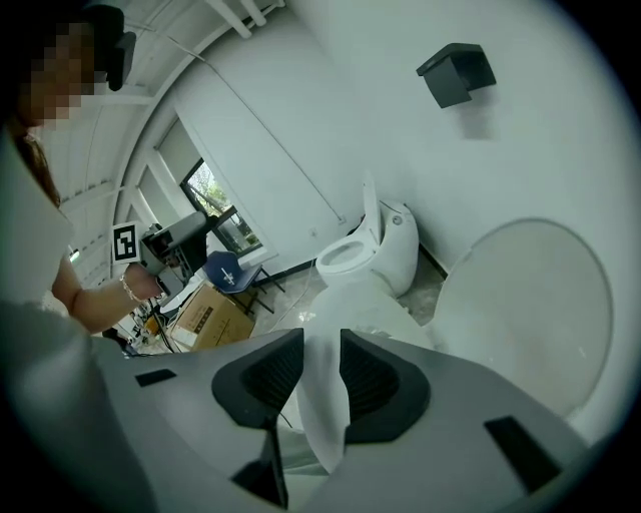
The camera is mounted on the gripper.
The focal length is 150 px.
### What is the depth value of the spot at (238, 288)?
It's 1.35 m away.

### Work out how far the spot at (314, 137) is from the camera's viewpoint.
Its depth is about 1.10 m.

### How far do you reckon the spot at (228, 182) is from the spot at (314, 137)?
My estimate is 0.98 m.

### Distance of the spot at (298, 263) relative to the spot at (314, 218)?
About 0.61 m apart.

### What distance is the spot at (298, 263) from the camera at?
Looks like 1.87 m.

